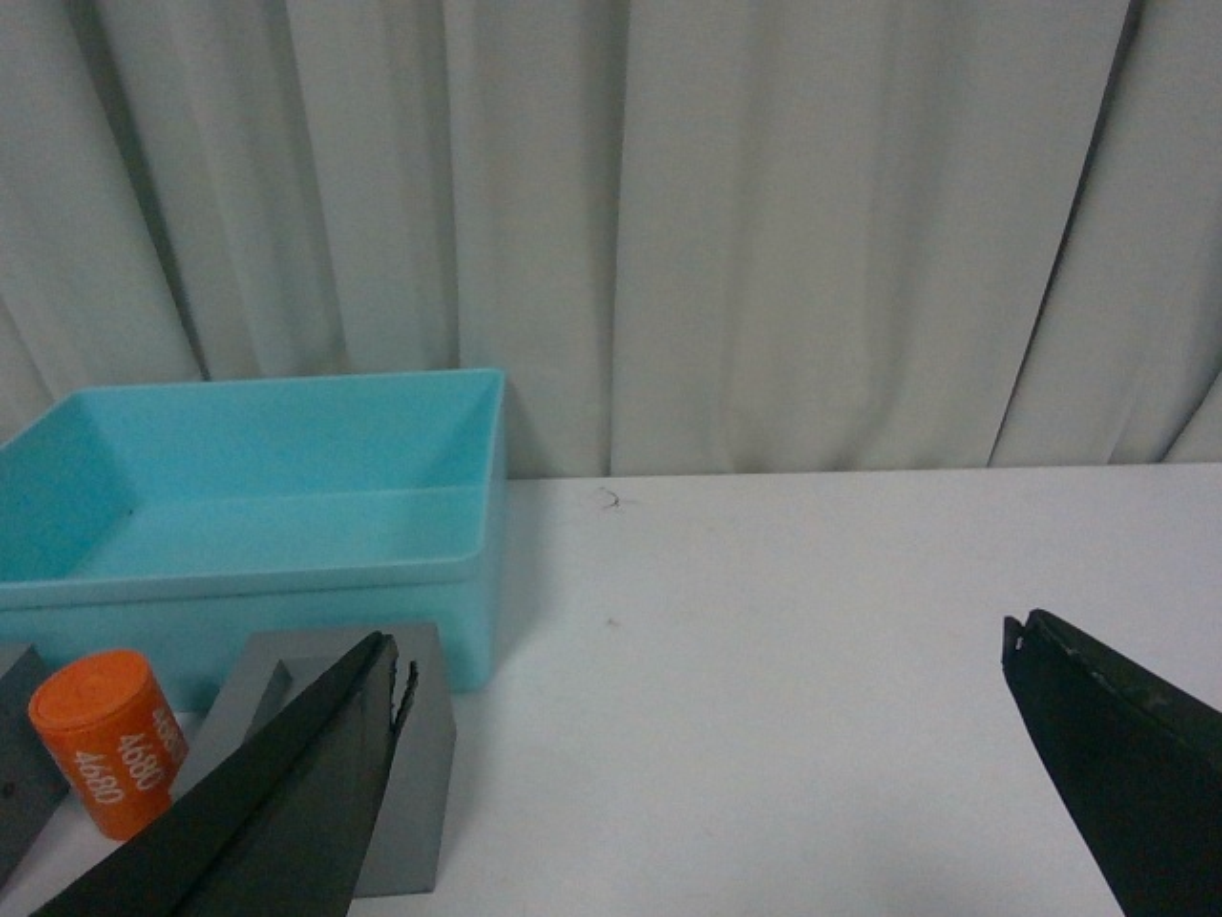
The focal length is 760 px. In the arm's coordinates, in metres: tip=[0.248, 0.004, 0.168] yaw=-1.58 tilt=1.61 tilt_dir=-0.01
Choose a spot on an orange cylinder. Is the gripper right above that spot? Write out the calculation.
Orange cylinder: pixel (104, 721)
Spot straight below the gripper: below the picture
Error right in the picture ≈ -0.228 m
Error up in the picture ≈ 0.155 m
Picture right, in the arm's axes = (cos(yaw), sin(yaw)) = (cos(-1.58), sin(-1.58)) = (-0.009, -1.000)
Picture up, in the arm's axes = (-sin(yaw), cos(yaw)) = (1.000, -0.009)
Move = error right × picture right + error up × picture up = -0.228 × (-0.009, -1.000) + 0.155 × (1.000, -0.009) = (0.157, 0.227) m
Goal = tip + move = (0.248, 0.004) + (0.157, 0.227) = (0.405, 0.231) m
Length of the move = √(0.157² + 0.227²) = 0.276 m
Lined up (within 0.02 m)? 0.276 ≥ 0.02, so no
